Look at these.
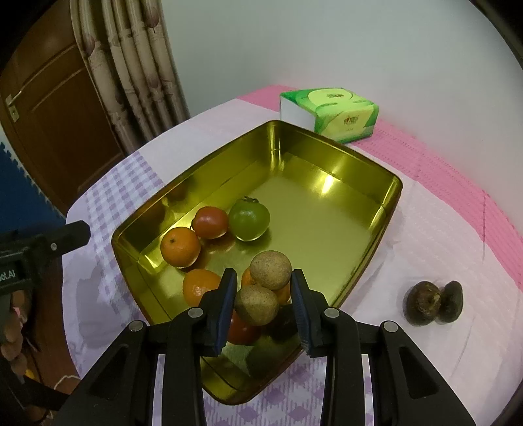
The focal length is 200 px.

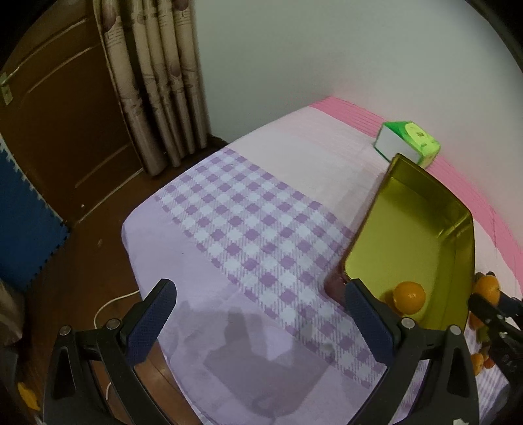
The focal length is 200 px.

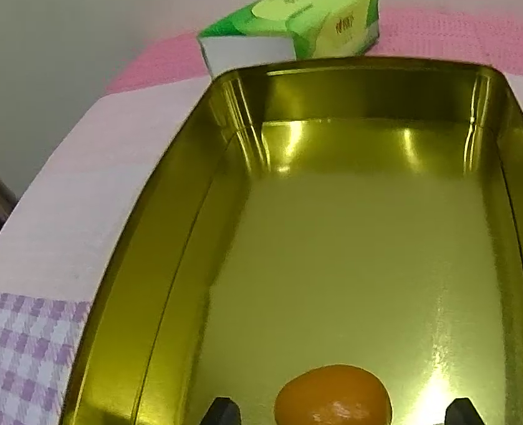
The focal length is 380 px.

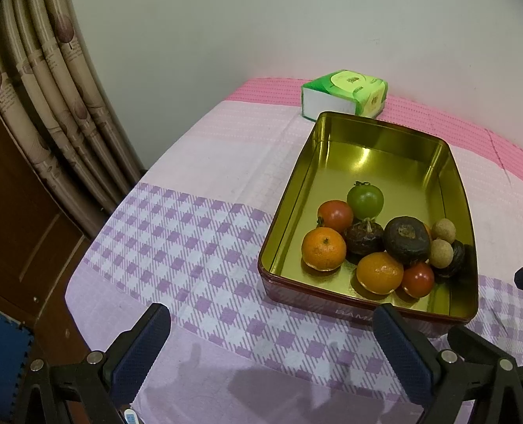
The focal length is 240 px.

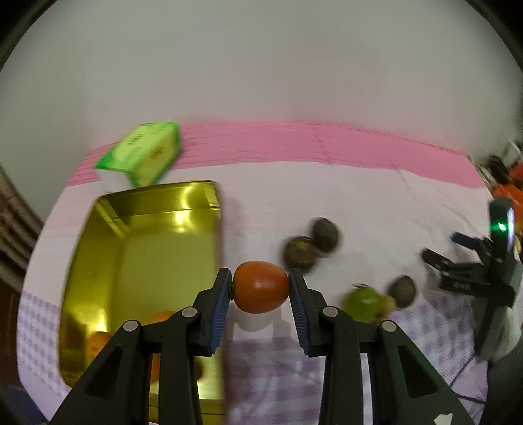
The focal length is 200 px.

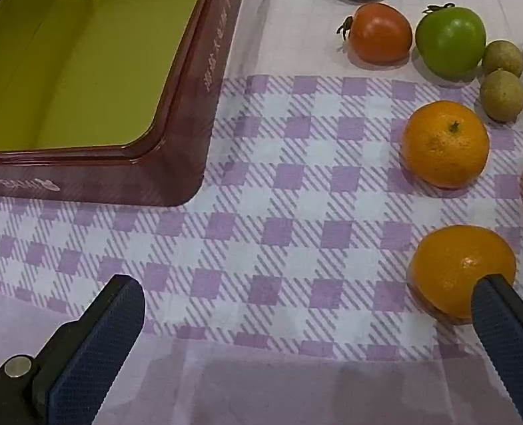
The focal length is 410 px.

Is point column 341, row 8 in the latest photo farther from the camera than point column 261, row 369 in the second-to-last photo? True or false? true
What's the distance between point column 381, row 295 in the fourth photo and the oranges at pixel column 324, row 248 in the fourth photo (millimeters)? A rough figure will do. 68 millimeters
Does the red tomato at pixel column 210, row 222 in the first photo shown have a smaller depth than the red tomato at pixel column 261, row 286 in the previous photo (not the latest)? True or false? false
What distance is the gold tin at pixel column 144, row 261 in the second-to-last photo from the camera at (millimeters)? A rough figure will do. 205 millimeters
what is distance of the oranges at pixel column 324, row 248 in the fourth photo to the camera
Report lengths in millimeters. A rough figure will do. 188 millimeters
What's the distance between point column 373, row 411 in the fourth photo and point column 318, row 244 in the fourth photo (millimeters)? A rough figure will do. 146 millimeters
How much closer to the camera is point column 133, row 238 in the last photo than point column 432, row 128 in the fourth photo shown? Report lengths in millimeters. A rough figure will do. 150 millimeters
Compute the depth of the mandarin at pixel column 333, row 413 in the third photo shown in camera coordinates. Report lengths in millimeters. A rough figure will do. 106 millimeters
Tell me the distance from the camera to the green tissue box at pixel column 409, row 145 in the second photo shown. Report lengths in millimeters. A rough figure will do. 253 millimeters
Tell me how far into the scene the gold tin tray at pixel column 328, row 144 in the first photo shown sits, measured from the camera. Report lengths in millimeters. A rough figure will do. 204 millimeters
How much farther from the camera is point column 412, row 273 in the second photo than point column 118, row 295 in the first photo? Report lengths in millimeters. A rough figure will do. 27 millimeters
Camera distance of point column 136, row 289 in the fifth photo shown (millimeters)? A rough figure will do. 185 millimeters
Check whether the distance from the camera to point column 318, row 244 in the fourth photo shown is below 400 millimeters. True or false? true
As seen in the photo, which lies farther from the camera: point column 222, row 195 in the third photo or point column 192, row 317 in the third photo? point column 222, row 195 in the third photo
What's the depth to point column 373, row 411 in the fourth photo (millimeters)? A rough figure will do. 121 millimeters
